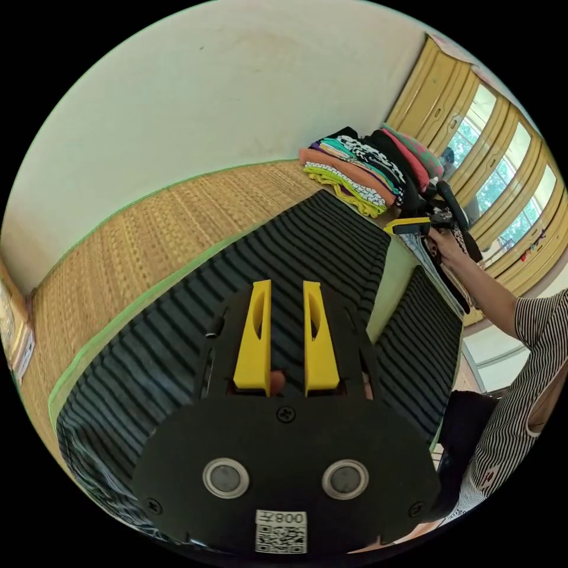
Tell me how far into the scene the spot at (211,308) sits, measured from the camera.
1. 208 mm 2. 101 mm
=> 1.
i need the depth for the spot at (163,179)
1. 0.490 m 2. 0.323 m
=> 2.
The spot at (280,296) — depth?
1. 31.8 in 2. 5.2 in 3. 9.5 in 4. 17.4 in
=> 3.
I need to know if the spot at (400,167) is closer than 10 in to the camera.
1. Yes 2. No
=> 2.
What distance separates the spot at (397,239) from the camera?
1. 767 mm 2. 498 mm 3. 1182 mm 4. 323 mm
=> 2.
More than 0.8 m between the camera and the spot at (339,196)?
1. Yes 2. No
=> 2.
